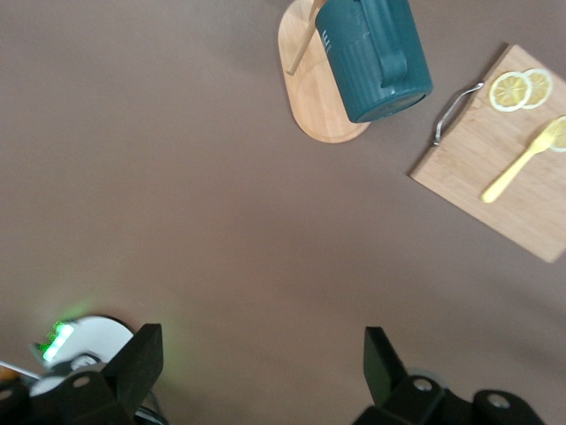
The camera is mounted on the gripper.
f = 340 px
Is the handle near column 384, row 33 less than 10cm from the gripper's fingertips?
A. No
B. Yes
A
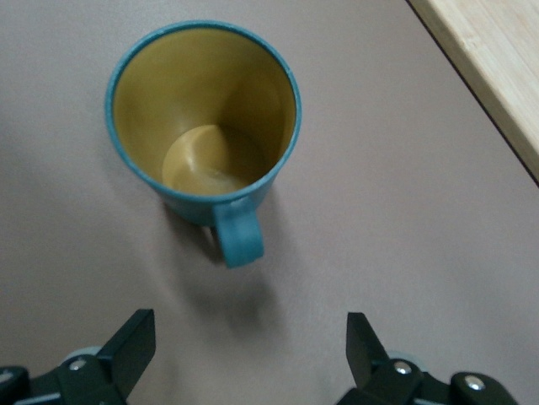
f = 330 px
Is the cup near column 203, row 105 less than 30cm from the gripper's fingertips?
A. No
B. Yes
B
